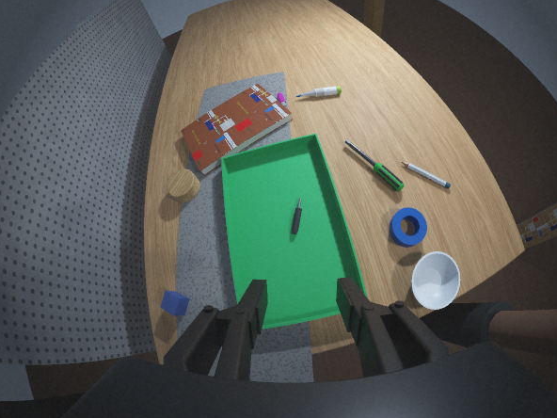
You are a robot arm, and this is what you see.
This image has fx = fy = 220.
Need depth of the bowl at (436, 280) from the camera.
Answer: approx. 0.275 meters
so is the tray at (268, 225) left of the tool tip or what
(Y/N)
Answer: Y
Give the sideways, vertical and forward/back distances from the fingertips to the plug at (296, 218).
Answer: left by 0.001 meters; up by 0.020 meters; forward by 0.203 meters
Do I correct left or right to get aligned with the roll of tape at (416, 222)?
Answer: right
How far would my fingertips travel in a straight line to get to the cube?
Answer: approx. 0.259 meters
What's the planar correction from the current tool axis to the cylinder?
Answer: left by 0.202 meters; up by 0.072 meters
